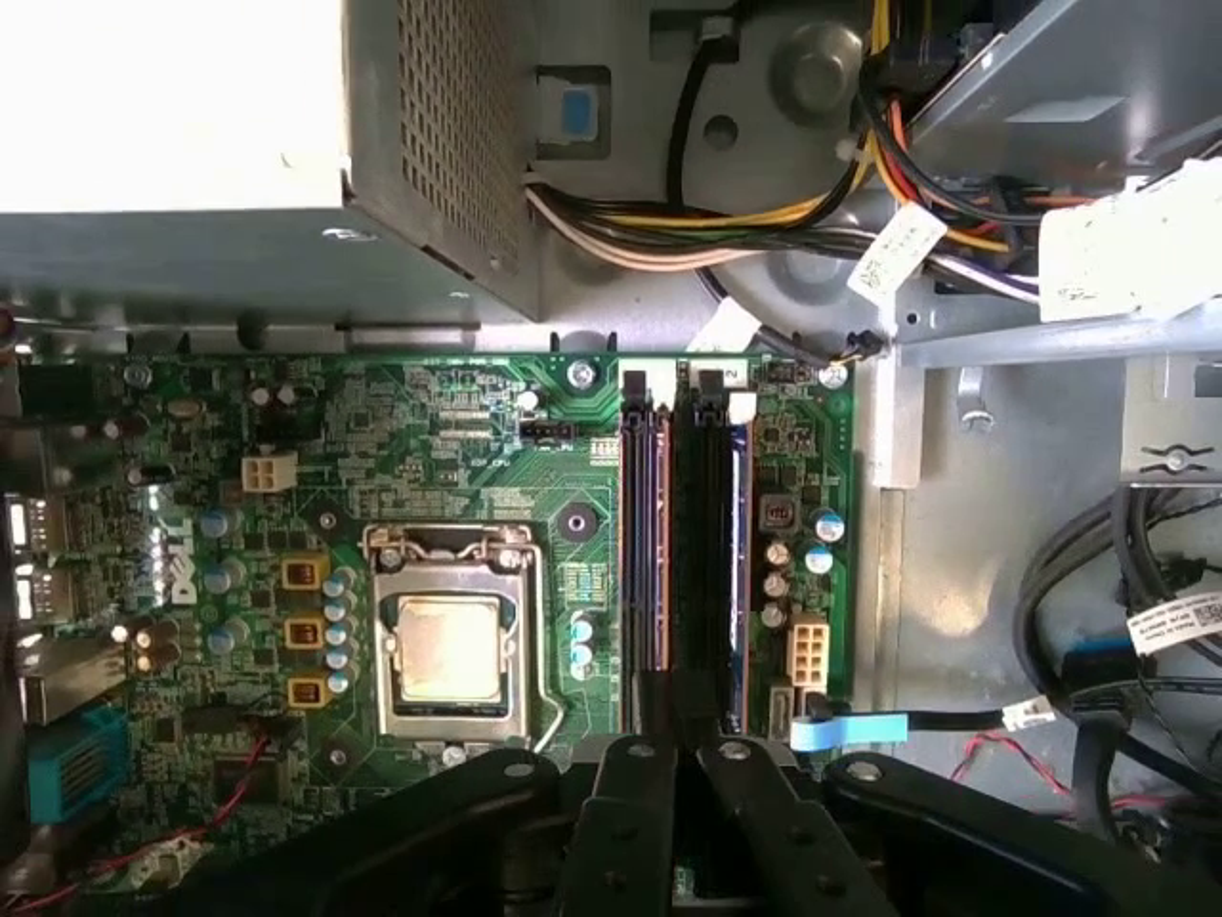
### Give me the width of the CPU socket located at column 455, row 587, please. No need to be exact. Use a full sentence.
From the image, the width of the CPU socket located at column 455, row 587 is estimated at 2 inches.

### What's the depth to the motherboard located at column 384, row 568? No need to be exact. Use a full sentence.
Along the camera's viewing axis, the motherboard located at column 384, row 568 is 9 inches out.

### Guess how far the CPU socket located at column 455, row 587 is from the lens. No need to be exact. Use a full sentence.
The CPU socket located at column 455, row 587 is at a depth of 9 inches.

